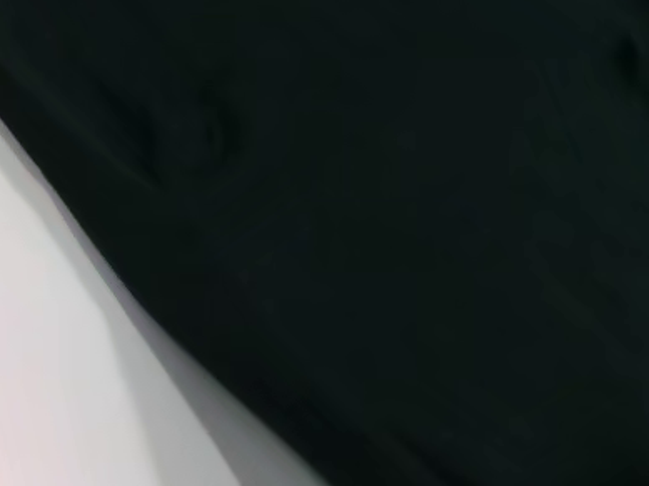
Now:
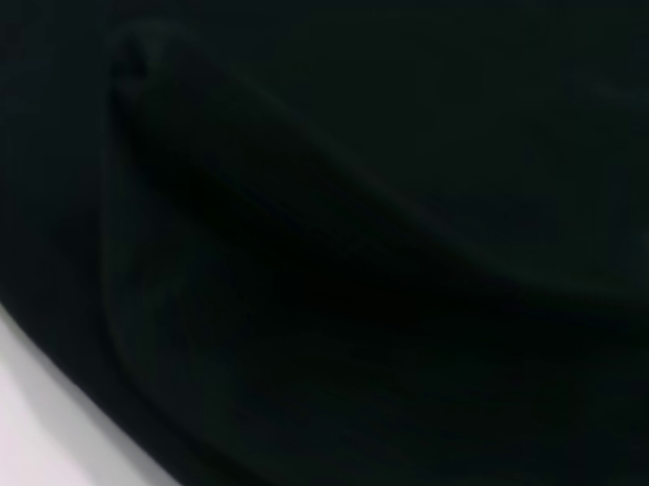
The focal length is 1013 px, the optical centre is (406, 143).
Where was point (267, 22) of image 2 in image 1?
out of view
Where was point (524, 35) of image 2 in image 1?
out of view
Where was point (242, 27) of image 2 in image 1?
out of view
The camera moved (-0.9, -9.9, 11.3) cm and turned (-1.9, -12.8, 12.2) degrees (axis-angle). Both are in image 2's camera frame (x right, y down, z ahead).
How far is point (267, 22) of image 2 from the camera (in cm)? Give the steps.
Match in image 1: out of view, so can't triangulate
Depth by eye: about 39.2 cm
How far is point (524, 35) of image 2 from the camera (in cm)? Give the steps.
Match in image 1: out of view, so can't triangulate
Depth by eye: about 40.4 cm
